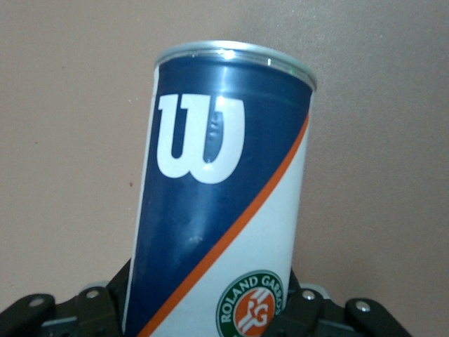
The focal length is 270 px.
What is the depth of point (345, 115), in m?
0.156
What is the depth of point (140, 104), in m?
0.180
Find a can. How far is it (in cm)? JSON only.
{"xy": [228, 121], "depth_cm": 9.0}
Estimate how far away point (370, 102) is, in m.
0.154
